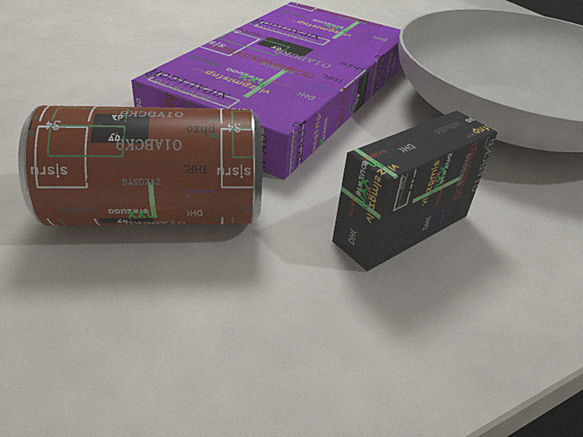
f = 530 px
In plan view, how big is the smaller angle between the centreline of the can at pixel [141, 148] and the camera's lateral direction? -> 6 degrees.
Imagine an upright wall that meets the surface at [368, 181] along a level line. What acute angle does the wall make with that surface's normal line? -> 90 degrees.
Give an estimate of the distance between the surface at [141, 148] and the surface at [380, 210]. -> 13cm.
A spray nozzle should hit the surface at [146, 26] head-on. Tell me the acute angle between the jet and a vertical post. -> 0 degrees.
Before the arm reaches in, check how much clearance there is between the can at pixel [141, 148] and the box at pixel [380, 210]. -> 4cm.
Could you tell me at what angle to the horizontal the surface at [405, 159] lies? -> 0 degrees.
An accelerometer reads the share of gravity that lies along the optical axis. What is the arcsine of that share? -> 39 degrees.
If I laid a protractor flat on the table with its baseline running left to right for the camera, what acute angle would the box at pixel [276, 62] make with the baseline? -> 61 degrees.
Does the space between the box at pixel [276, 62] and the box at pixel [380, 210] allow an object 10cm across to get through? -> No.
